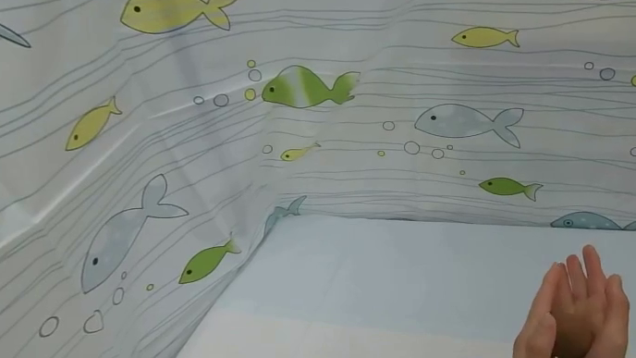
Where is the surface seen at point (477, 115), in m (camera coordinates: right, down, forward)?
(0.239, -0.108, 0.624)

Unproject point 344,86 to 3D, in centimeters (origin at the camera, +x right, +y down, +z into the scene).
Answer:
(3.7, -15.1, 64.4)

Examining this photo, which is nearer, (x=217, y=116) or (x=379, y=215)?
(x=217, y=116)

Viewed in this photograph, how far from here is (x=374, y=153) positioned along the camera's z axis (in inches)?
28.61

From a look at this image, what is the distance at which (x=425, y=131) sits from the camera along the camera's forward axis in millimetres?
670

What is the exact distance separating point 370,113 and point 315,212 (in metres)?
0.26

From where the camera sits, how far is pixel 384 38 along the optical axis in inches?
23.34

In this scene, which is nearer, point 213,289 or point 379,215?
point 213,289

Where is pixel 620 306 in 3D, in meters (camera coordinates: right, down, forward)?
(0.250, 0.121, 0.321)

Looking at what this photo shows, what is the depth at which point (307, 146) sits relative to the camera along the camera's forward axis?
2.391 ft

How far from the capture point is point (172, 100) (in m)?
0.59

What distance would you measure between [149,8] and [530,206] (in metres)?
0.62

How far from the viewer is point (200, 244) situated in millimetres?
654

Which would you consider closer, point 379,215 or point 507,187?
point 507,187

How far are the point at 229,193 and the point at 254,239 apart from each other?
11.6cm

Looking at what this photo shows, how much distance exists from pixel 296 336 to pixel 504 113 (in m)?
0.45

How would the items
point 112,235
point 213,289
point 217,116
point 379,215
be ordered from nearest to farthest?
1. point 112,235
2. point 217,116
3. point 213,289
4. point 379,215

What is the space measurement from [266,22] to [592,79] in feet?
1.50

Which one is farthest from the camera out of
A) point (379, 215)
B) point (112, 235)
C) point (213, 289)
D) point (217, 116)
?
point (379, 215)

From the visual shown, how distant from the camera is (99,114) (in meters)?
0.50

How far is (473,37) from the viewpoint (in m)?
0.56

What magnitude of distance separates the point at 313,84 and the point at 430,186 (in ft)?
0.89

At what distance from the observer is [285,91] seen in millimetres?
664
